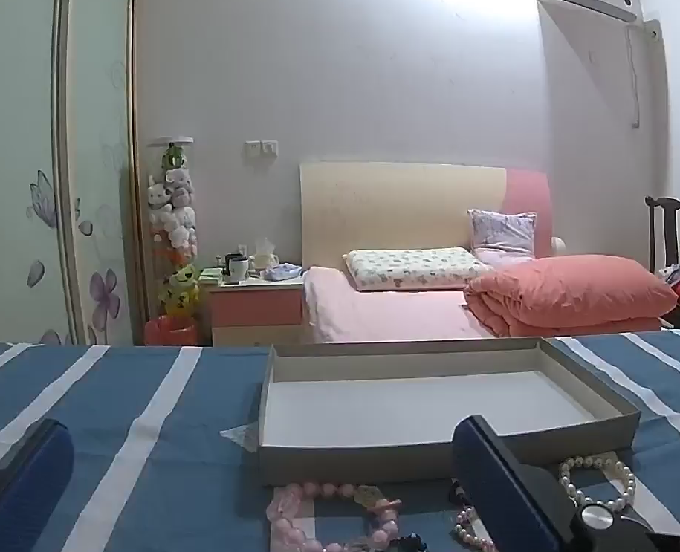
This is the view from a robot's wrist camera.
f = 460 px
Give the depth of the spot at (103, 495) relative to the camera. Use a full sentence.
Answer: The depth of the spot at (103, 495) is 0.9 feet.
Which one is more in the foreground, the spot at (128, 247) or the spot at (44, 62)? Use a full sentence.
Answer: From the camera's viewpoint, the closer of the spot at (128, 247) and the spot at (44, 62) is the spot at (44, 62).
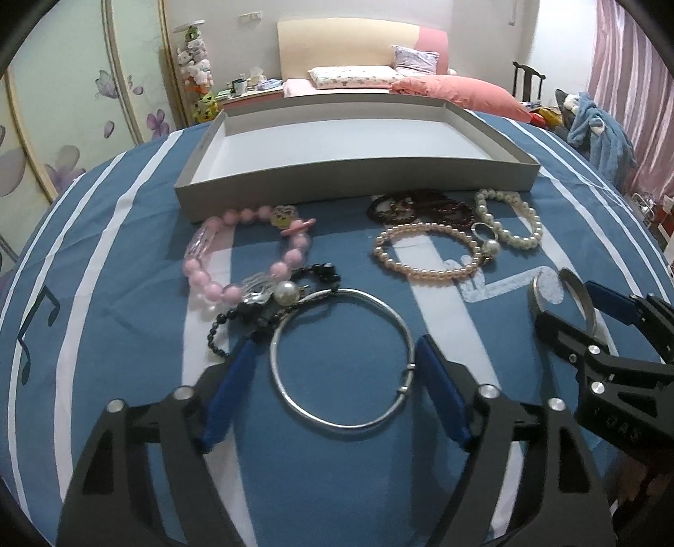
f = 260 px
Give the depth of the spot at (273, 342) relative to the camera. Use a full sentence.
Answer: The depth of the spot at (273, 342) is 0.4 feet.
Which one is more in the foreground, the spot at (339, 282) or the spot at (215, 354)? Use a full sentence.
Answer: From the camera's viewpoint, the closer of the spot at (339, 282) and the spot at (215, 354) is the spot at (215, 354).
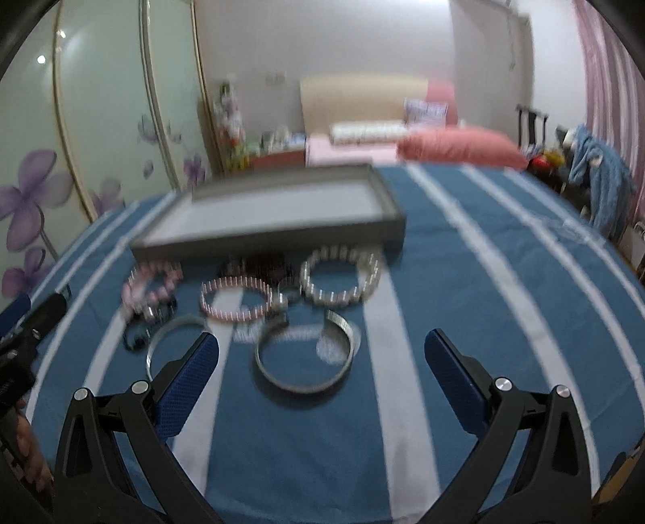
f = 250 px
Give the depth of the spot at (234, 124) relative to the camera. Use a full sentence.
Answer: The depth of the spot at (234, 124) is 5.9 feet.
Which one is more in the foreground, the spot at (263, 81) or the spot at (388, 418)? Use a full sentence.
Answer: From the camera's viewpoint, the closer of the spot at (263, 81) and the spot at (388, 418) is the spot at (388, 418).
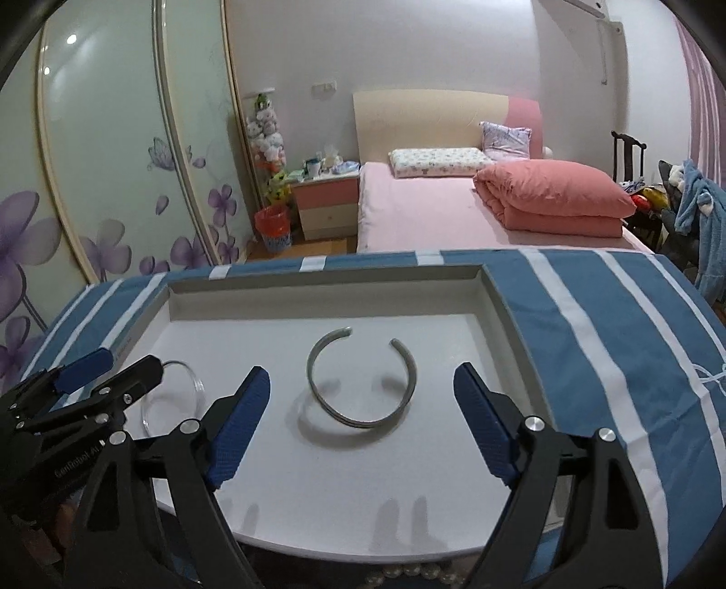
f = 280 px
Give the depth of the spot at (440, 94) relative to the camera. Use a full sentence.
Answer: The depth of the spot at (440, 94) is 5.1 feet.
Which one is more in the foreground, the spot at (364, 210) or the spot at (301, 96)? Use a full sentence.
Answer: From the camera's viewpoint, the closer of the spot at (364, 210) and the spot at (301, 96) is the spot at (364, 210).
